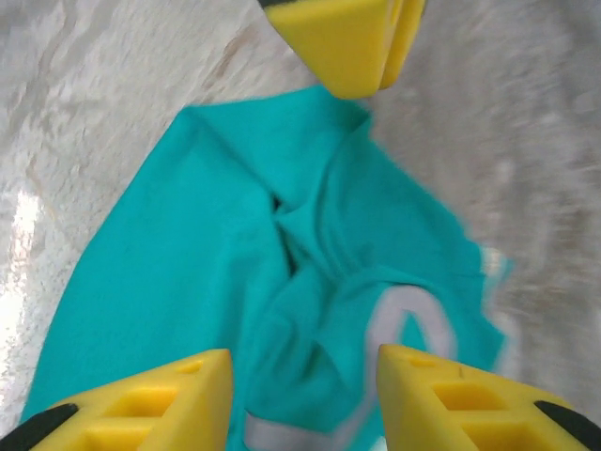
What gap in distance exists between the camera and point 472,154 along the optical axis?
0.33m

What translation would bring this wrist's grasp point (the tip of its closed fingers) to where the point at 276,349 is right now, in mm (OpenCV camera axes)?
(-13, 23, 80)

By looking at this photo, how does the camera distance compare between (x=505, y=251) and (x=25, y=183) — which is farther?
(x=505, y=251)

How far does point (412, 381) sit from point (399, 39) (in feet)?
0.40

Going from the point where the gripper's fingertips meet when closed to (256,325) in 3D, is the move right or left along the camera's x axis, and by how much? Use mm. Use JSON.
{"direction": "left", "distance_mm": 24}

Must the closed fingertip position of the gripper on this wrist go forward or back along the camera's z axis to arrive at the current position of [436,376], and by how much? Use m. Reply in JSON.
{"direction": "back", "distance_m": 0.020}

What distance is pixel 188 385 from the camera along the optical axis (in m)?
0.07

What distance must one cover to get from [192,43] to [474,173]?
0.26 meters

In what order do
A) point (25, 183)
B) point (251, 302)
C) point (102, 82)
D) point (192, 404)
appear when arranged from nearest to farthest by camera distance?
point (192, 404) → point (251, 302) → point (25, 183) → point (102, 82)

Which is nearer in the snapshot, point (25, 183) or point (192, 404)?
point (192, 404)

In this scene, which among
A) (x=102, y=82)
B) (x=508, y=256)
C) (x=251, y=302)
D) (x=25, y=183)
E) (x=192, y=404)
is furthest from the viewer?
(x=508, y=256)

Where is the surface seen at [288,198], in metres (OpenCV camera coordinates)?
(-0.008, -0.016, 0.219)

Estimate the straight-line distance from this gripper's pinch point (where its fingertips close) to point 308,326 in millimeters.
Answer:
90

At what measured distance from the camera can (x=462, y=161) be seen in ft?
1.07

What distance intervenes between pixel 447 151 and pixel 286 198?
0.18m

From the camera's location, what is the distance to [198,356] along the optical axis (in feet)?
0.28

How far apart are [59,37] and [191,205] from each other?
0.17m

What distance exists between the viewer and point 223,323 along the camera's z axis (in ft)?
0.59

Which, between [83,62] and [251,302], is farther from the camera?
[83,62]

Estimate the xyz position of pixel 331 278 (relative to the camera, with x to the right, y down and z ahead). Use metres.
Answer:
(0.016, 0.029, 0.201)

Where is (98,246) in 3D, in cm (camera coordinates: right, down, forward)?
(-10.8, 1.1, 19.3)

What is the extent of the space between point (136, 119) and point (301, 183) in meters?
0.13

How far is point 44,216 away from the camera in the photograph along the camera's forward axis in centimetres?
21.6

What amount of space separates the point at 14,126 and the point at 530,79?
0.48 metres

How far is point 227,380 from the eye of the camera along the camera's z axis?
8.9cm

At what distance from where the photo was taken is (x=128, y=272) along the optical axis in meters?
0.19

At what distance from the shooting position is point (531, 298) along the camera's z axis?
29.3 cm
